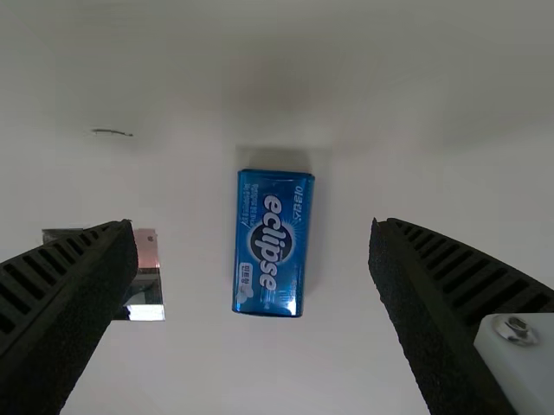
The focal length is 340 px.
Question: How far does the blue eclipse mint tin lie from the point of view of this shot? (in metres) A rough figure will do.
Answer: 0.18 m

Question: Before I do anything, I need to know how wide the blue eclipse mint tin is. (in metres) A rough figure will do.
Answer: 0.04 m

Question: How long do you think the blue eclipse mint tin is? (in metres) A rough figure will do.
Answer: 0.08 m

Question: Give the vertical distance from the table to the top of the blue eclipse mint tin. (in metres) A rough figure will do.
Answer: 0.02 m

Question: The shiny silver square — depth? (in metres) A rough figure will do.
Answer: 0.21 m

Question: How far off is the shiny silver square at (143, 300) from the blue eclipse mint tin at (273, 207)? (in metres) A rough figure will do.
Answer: 0.11 m

